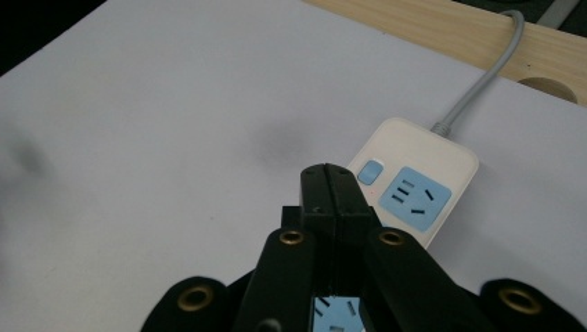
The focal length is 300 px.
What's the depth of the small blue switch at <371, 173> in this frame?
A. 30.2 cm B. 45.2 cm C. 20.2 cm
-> C
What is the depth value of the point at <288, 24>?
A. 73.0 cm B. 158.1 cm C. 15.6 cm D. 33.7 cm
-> D
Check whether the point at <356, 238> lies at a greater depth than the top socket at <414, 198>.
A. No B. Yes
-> A
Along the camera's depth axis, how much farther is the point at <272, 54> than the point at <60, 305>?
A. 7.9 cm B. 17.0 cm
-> A
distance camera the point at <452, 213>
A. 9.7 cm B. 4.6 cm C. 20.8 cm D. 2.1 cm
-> C
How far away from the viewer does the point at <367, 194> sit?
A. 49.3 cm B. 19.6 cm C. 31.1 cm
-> B
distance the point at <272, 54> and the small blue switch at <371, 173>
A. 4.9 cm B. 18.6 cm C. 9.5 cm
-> B
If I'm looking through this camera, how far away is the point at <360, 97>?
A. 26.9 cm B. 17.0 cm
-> A
